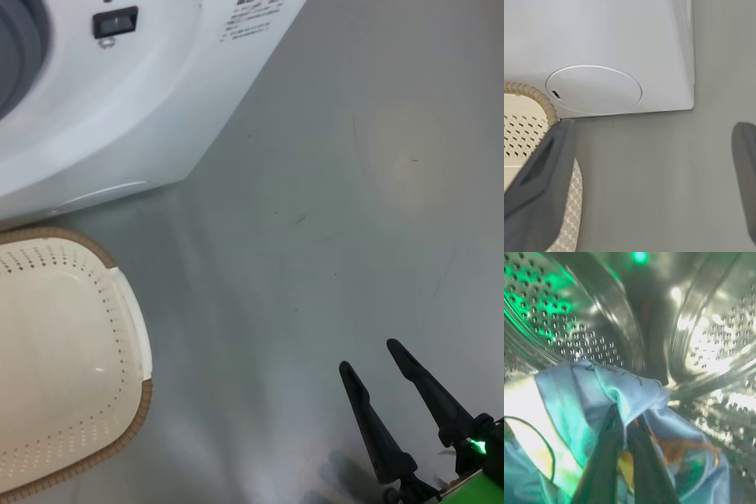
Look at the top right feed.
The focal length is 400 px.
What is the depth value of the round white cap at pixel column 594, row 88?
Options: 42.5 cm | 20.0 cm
42.5 cm
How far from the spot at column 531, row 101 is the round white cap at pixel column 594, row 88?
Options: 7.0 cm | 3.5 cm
7.0 cm
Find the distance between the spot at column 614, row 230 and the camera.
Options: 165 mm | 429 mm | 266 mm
429 mm
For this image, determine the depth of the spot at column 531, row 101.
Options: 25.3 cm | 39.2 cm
39.2 cm
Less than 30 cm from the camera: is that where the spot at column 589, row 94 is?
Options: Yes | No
No
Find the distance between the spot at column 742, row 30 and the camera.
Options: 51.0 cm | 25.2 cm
51.0 cm
